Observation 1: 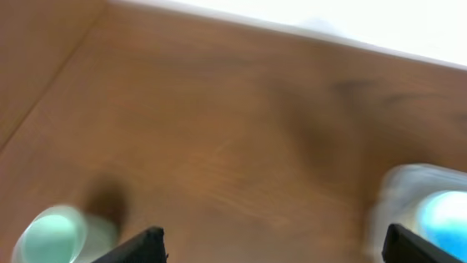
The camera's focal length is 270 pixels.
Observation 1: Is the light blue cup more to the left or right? right
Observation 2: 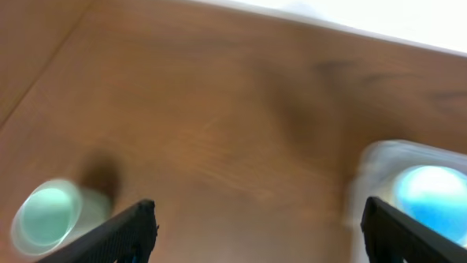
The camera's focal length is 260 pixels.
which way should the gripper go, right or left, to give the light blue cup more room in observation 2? left
